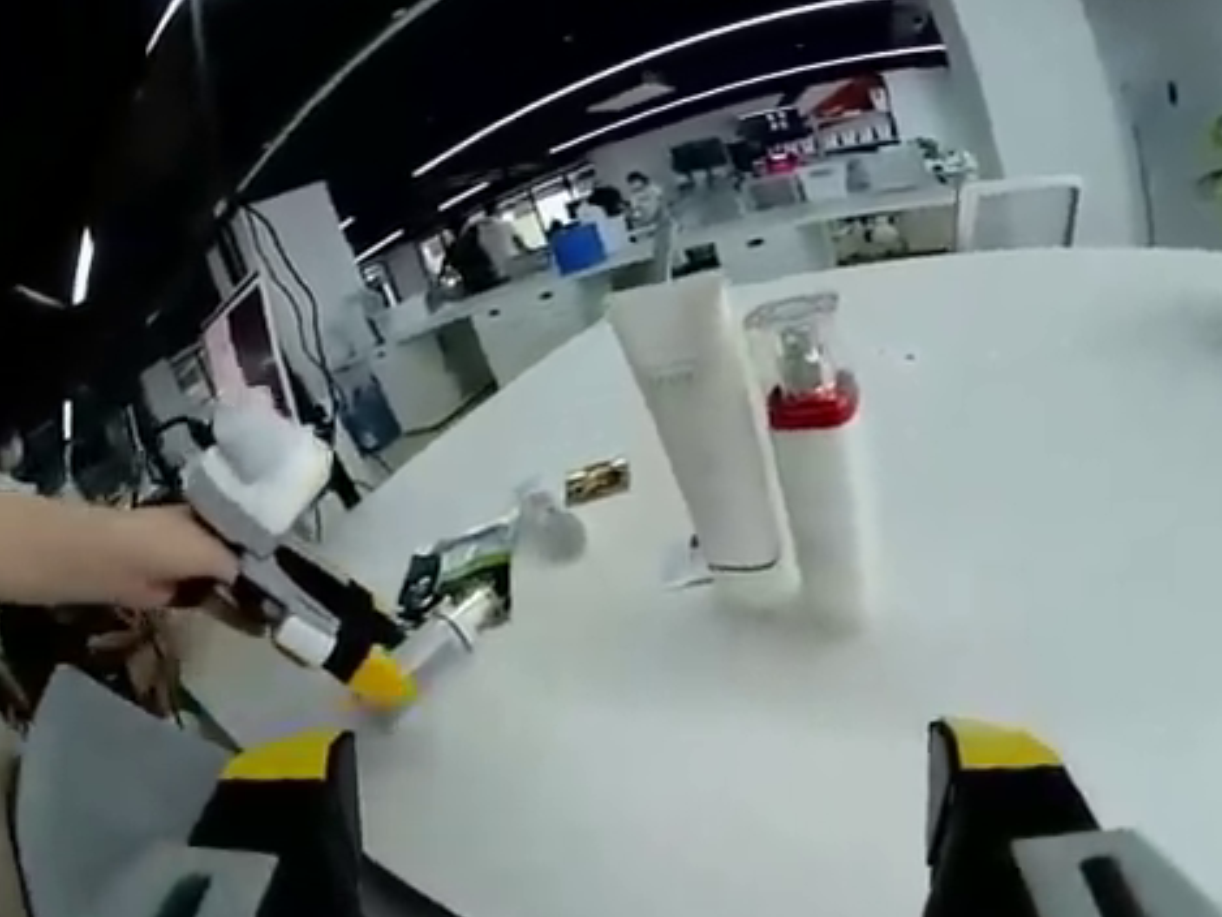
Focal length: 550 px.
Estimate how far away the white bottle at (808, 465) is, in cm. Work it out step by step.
True span ≈ 3.8 cm
Endpoints: (778, 472), (863, 455)
Apparent span = sqrt((863 - 778)^2 + (472 - 455)^2) = 87 px
Distance = focal length * true span / apparent span = 550 * 3.8 / 87 = 24.0 cm
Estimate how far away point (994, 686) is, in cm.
20.6
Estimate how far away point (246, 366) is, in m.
0.677
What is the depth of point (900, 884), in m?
0.149
